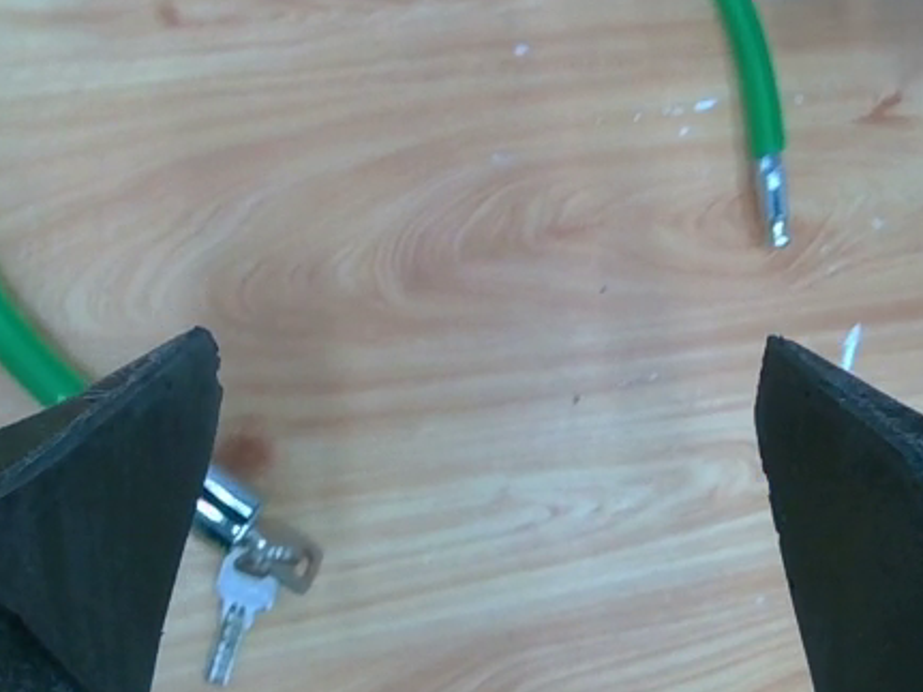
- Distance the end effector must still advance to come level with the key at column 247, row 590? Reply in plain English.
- Around 1.4 cm forward.
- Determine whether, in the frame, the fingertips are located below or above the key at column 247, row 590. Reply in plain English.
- The fingertips appear above the key at column 247, row 590 in the frame.
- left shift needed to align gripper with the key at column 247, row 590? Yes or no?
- yes
